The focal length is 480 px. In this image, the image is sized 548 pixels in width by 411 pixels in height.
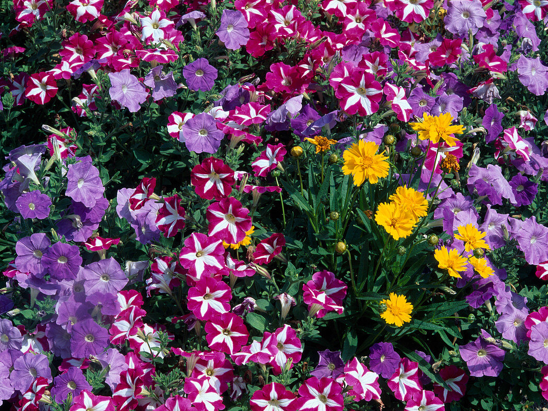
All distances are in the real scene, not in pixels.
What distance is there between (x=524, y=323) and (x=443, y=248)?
2.33 feet

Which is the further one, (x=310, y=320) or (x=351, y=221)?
(x=351, y=221)

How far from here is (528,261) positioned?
8.44 feet

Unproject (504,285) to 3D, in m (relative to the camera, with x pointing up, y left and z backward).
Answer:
(-0.41, -1.19, -2.50)

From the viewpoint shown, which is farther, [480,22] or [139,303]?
[480,22]

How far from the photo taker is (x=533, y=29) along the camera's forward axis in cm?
370

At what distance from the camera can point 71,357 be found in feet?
8.07

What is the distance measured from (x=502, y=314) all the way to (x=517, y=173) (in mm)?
1095

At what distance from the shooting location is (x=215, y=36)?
130 inches

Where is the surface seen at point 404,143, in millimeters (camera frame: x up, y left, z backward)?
(386, -813, -3008)

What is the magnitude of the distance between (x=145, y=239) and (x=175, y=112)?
78 centimetres

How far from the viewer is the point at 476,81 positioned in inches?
132

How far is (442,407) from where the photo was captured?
231cm

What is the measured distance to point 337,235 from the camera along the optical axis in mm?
2395

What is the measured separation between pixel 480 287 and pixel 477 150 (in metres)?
0.85

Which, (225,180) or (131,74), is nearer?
(225,180)

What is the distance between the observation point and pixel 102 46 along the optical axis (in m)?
3.17

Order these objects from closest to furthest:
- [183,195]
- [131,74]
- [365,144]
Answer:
[365,144] → [183,195] → [131,74]

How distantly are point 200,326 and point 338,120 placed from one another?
57.7 inches

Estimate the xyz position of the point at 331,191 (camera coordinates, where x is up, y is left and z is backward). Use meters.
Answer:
(0.08, -0.30, -2.55)

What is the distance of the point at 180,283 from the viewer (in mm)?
2465

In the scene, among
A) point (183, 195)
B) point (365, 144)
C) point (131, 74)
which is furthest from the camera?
point (131, 74)

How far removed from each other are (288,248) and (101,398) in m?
1.15
